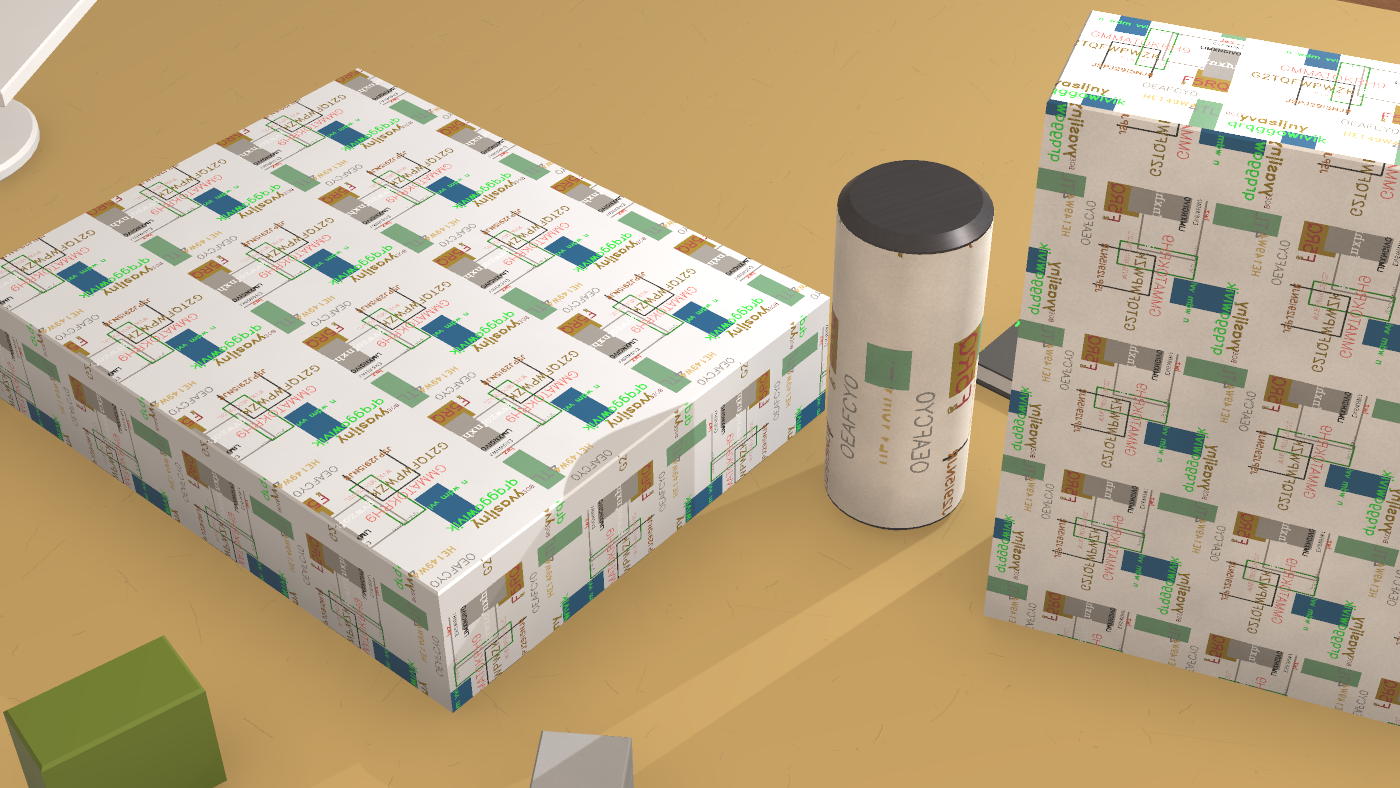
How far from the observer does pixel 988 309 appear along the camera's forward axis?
84.9 centimetres

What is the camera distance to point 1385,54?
1.01m

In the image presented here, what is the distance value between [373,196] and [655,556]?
198mm

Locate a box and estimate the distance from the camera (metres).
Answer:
(409, 371), 0.727 metres

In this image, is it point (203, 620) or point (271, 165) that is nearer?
point (203, 620)

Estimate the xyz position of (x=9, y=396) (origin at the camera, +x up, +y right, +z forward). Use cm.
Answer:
(-0.1, -27.5, 79.8)

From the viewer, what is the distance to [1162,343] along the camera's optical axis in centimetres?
61.2

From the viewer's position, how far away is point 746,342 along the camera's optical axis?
74.0 centimetres

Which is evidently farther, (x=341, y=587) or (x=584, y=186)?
(x=584, y=186)

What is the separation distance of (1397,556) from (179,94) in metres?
0.62

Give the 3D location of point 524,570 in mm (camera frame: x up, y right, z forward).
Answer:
(-59, -59, 675)

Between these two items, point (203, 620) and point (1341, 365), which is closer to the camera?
point (1341, 365)

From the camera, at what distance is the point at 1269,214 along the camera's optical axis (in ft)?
1.87

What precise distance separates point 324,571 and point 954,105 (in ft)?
1.42

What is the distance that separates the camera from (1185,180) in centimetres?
57.5

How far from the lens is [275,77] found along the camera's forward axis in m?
1.00

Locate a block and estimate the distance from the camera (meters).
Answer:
(121,727), 0.615 meters

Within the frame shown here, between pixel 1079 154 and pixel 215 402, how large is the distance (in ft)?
1.05

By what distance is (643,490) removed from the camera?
714mm
